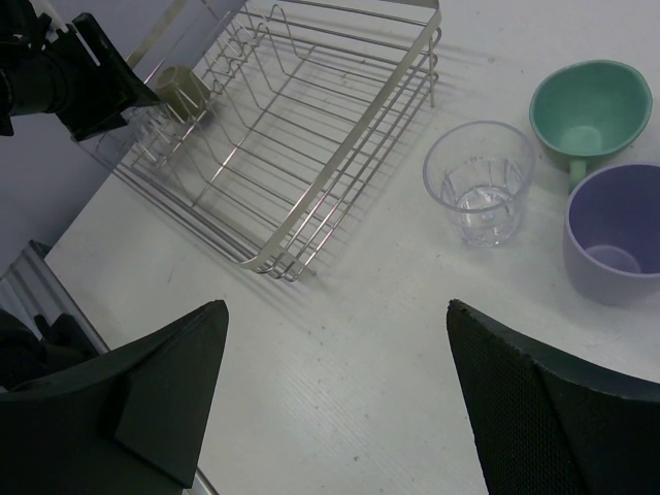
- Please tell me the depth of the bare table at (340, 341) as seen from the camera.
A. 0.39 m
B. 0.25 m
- A
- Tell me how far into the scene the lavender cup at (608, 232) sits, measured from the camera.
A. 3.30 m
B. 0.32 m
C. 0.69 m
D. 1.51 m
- B
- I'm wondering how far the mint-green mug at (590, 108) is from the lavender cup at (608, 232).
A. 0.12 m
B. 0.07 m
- A
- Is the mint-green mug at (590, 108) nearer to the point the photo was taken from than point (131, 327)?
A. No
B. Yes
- B
